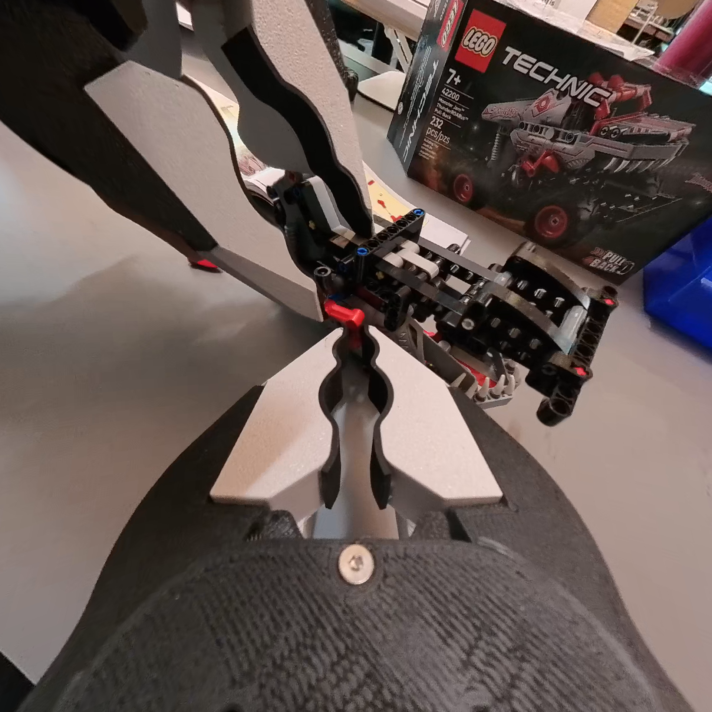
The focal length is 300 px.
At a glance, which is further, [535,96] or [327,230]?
[535,96]

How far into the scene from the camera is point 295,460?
0.071 meters

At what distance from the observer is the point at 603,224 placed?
0.948 feet

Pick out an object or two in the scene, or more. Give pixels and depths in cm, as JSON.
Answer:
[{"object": "dark set box", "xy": [559, 127], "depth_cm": 25.7}, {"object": "red connector", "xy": [345, 314], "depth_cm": 14.4}, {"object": "blue bin", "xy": [678, 285], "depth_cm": 27.2}]

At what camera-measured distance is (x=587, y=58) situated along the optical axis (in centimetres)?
22.5

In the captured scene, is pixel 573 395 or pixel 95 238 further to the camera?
pixel 95 238

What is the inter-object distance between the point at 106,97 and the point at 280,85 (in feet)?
0.170

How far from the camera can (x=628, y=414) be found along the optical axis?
22.7cm

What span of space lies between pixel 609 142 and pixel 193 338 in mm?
359

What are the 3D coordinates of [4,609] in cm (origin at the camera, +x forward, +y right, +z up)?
(10.8, -12.8, -9.2)

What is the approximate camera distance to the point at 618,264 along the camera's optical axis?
12.07 inches

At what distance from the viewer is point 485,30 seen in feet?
0.785

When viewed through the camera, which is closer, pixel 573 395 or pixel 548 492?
pixel 548 492

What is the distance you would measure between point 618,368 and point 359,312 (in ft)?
0.808

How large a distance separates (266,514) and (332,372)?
4.9 cm

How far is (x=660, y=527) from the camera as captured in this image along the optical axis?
0.184 metres

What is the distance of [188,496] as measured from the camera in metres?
0.063

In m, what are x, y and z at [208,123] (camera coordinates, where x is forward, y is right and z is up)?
(0.083, -0.041, 0.064)
